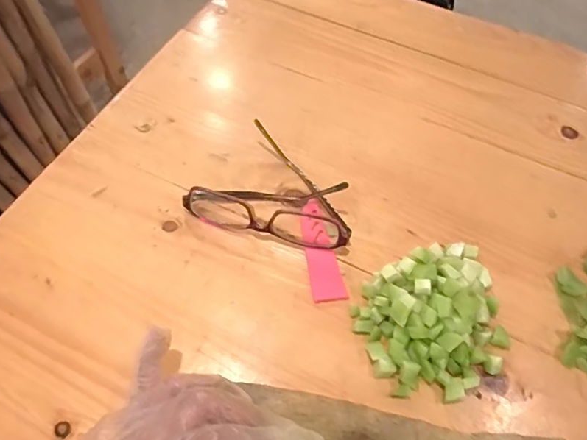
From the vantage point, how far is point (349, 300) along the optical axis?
34.2 cm

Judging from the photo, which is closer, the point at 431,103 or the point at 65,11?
the point at 431,103

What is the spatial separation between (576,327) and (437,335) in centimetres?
11.1

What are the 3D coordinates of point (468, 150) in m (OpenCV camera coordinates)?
(0.159, -0.064, 0.417)

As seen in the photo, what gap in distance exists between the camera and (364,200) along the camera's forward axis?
0.39m

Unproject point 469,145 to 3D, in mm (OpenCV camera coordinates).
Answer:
(162, -69, 420)

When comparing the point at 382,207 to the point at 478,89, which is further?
the point at 478,89

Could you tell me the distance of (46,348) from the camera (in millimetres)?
312

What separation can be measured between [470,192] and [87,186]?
1.091ft

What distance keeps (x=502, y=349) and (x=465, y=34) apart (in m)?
0.34

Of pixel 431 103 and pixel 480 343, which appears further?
pixel 431 103

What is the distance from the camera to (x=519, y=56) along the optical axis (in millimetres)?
476

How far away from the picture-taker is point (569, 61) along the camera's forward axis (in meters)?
0.47

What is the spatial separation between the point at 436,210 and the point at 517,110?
0.15 m

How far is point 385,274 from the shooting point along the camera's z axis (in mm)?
329

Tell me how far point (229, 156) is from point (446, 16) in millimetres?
294

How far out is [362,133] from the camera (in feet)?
1.41

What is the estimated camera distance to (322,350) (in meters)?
0.32

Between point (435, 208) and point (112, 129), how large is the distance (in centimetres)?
29.9

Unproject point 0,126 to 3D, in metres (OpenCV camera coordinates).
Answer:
(-0.571, -0.181, 0.857)

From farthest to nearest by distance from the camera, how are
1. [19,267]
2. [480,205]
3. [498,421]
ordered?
1. [480,205]
2. [19,267]
3. [498,421]

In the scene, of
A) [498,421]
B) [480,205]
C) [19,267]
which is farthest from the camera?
[480,205]

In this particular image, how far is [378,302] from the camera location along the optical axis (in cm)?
32.9
